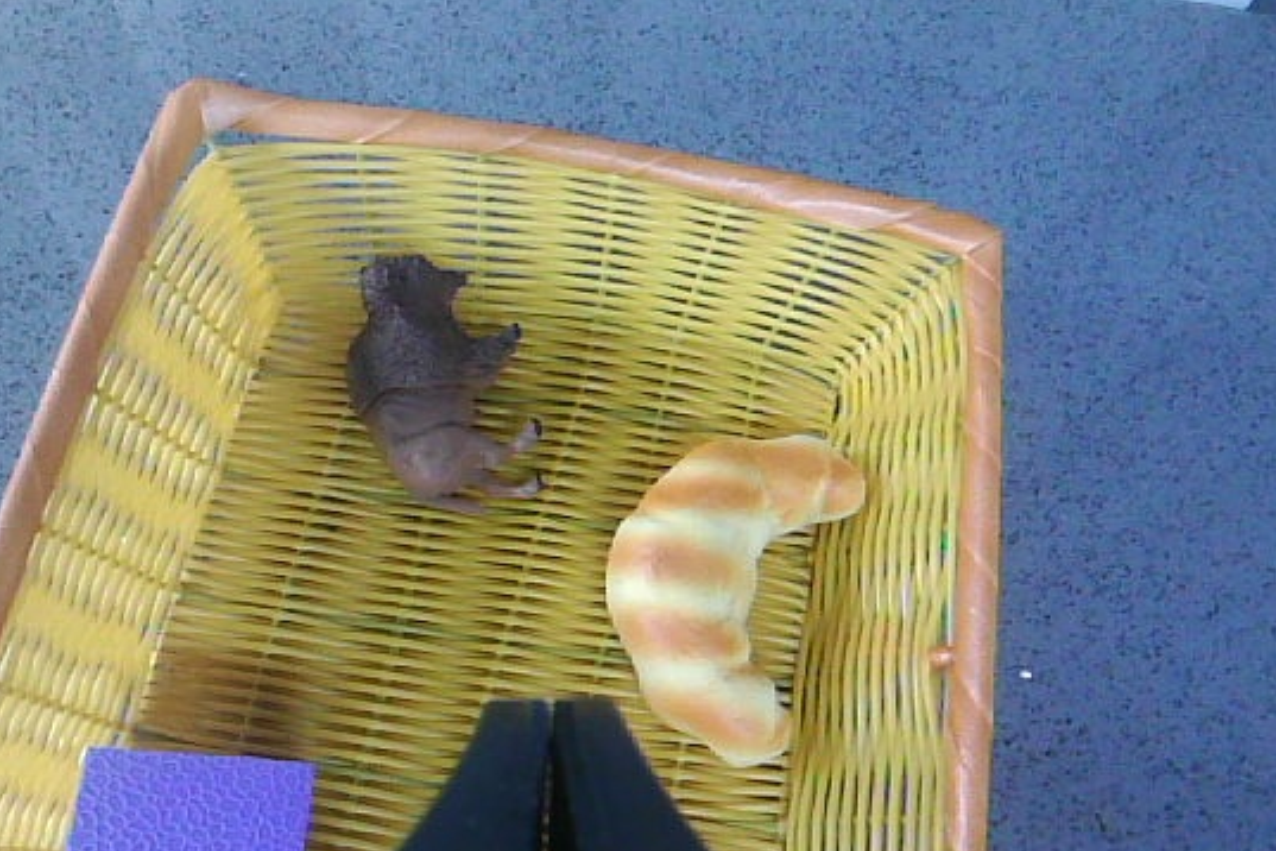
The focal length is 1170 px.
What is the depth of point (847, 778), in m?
0.367
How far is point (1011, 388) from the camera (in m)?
0.447
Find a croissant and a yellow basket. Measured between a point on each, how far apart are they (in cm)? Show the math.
Croissant: at (685, 552), depth ≈ 36.9 cm
Yellow basket: at (210, 574), depth ≈ 39.6 cm
Gap across the image ≈ 15.8 cm
Depth gap = 39.6 − 36.9 = 2.7 cm
Distance = √(gap across the image² + depth gap²) = √(15.8² + 2.7²) = 16.0 cm
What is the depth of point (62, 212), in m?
0.462
